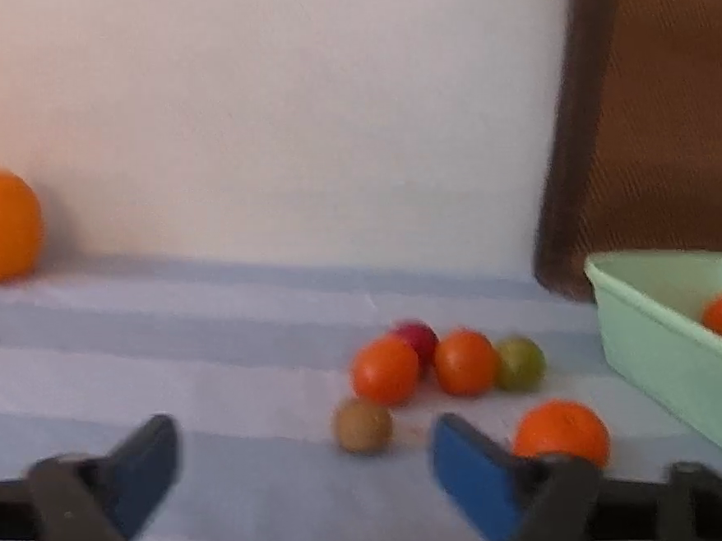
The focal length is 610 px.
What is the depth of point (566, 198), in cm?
45.4
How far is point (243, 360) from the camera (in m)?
0.30
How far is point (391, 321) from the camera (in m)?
0.36
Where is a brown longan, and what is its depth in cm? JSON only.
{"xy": [363, 424], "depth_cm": 22.7}
